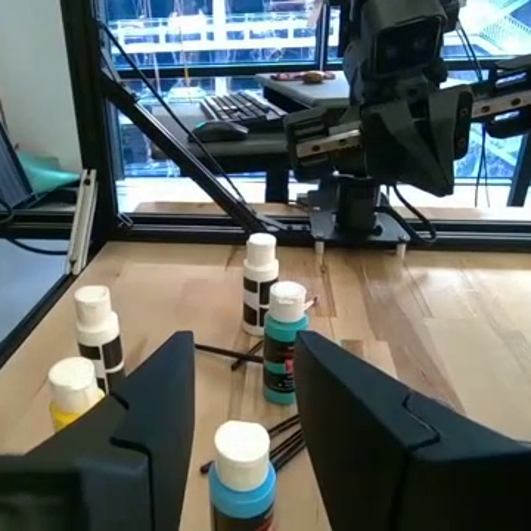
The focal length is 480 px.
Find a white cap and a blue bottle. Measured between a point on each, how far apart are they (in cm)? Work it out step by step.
White cap: at (244, 441), depth: about 22.9 cm
Blue bottle: at (286, 319), depth: about 35.9 cm
Gap in the image plane: about 6.1 cm
Depth gap = 35.9 - 22.9 = 13.0 cm
Straight-line distance = sqrt(gap in the image plane^2 + depth gap^2) = sqrt(6.1^2 + 13.0^2) = 14.4 cm
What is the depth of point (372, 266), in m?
0.614
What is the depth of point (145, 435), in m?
0.060
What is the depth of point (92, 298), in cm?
36.2
